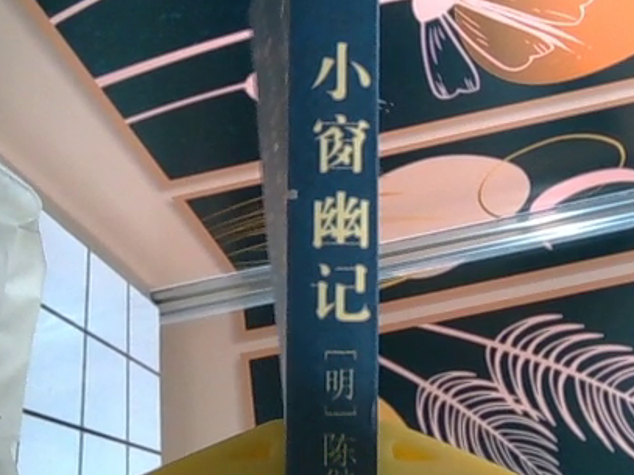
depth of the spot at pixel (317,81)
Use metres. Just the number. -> 0.063
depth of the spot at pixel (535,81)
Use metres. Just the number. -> 0.606
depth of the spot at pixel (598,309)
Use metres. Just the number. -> 0.811
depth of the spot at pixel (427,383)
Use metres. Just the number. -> 0.816
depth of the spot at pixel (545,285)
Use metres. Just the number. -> 0.839
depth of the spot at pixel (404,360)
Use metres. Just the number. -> 0.836
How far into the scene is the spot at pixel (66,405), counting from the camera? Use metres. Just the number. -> 0.585
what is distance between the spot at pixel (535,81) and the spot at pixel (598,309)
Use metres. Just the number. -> 0.359
